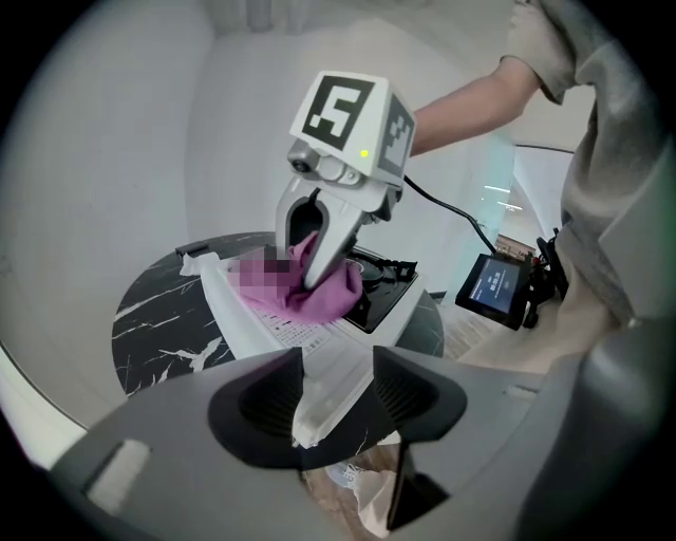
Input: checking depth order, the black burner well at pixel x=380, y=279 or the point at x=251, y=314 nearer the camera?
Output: the point at x=251, y=314
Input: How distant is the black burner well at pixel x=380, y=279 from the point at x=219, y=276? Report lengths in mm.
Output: 234 mm
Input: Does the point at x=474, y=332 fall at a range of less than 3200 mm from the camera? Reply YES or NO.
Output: YES
